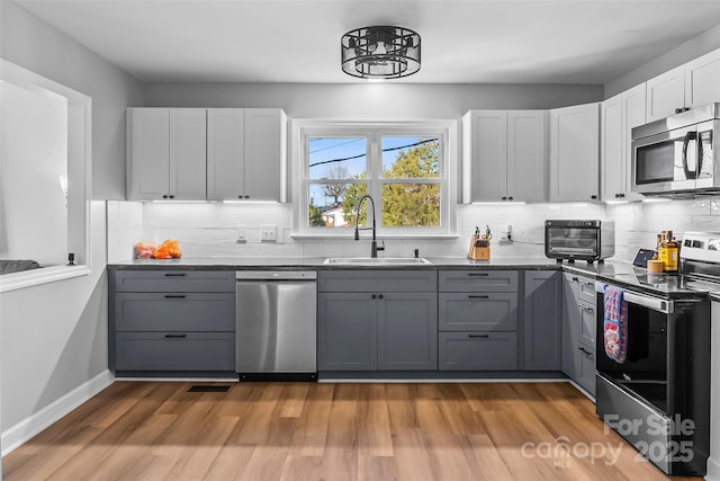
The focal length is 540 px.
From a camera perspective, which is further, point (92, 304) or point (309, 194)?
point (309, 194)

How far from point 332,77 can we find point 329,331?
2.04 meters

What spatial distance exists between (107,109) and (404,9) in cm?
233

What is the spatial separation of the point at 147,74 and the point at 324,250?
203 cm

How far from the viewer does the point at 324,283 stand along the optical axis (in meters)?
3.94

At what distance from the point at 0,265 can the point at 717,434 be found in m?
4.15

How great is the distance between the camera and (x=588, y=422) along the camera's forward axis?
3141 mm

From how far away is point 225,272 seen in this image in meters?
3.95

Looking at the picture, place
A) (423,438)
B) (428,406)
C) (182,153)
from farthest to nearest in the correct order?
(182,153)
(428,406)
(423,438)

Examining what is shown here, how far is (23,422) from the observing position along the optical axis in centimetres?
293

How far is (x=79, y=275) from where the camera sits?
11.6ft

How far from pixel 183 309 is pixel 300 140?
1.71 meters

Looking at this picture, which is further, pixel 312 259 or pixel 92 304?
pixel 312 259

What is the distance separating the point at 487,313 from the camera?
13.0 feet

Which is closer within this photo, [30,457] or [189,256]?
[30,457]

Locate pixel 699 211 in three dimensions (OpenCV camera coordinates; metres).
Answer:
(2.14, -0.18, 3.39)

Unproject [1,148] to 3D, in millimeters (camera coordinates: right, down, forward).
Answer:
(-2385, -614, 3586)

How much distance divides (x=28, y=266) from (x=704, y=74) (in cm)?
419

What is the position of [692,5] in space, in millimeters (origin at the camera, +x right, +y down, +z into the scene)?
(1820, -1287, 2949)

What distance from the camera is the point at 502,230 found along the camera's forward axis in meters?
4.64

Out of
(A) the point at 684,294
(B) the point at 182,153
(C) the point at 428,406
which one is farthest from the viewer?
(B) the point at 182,153

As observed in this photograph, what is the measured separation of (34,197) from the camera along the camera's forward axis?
3674 millimetres

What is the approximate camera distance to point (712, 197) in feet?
10.7
